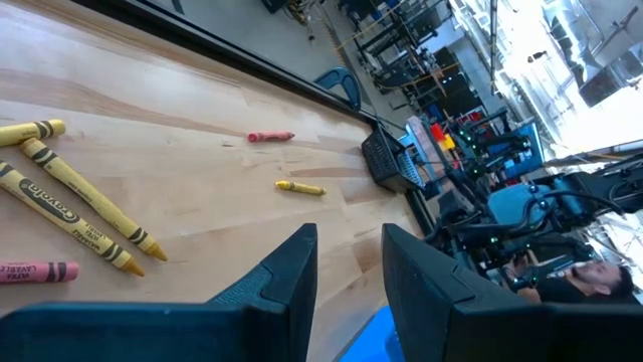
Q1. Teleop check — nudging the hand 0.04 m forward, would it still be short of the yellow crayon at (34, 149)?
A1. yes

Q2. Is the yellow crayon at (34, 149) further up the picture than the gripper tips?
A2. yes

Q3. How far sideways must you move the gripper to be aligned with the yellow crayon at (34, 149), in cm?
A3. 15.8 cm left

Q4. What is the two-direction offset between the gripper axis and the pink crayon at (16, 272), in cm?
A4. 14.0 cm left; 2.6 cm down

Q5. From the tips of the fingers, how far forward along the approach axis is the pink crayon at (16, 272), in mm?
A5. ~18 mm

